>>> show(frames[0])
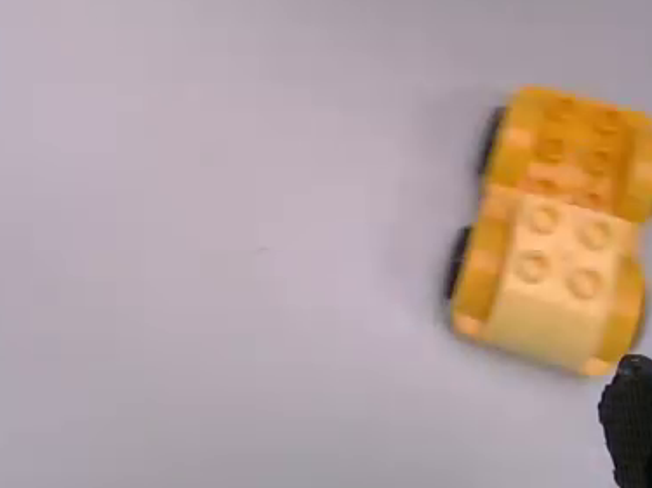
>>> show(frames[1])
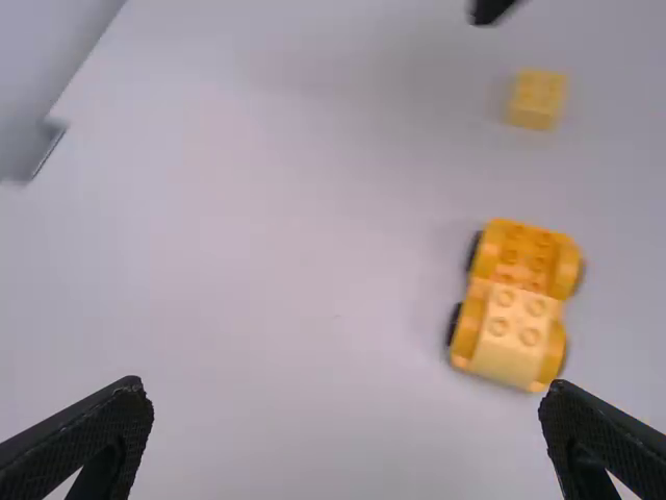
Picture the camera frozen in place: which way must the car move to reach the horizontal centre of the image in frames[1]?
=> Left
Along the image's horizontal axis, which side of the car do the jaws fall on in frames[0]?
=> Left
